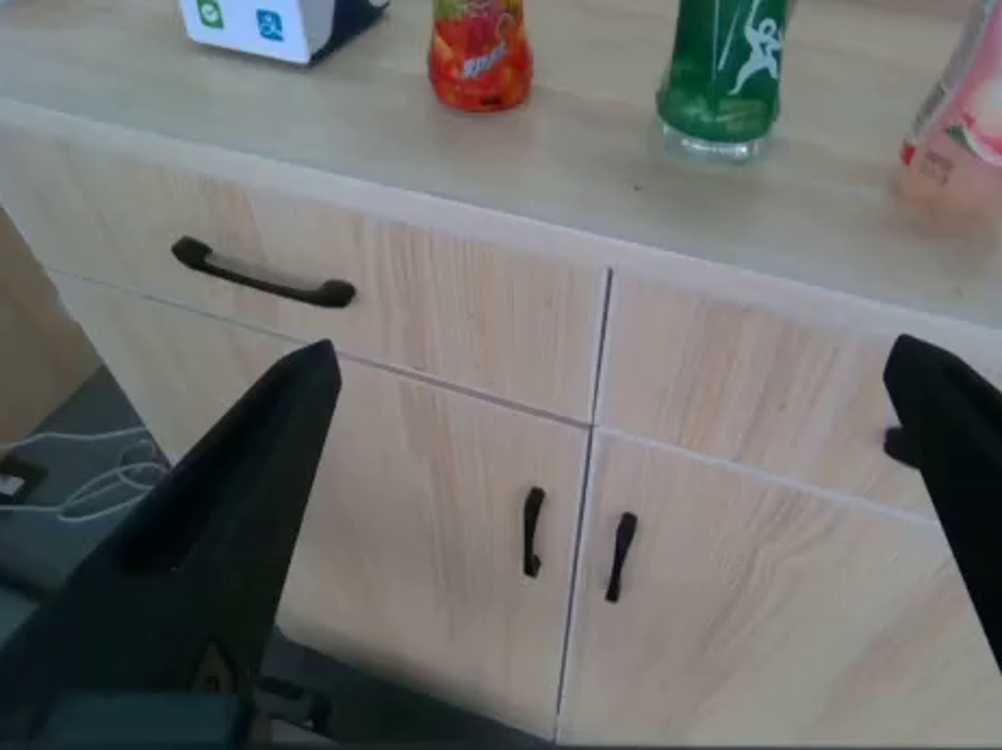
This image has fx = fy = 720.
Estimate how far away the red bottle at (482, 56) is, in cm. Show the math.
Physical size ≈ 6.2 cm
Edges: (428, 56), (532, 56)
Size in pixels = 532 − 428 = 104 px
Depth = focal length × physical size / size in pixels = 720 × 6.2 / 104 = 42.9 cm
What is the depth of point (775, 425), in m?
0.420
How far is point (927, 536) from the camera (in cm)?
46.5
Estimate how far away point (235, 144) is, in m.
0.409
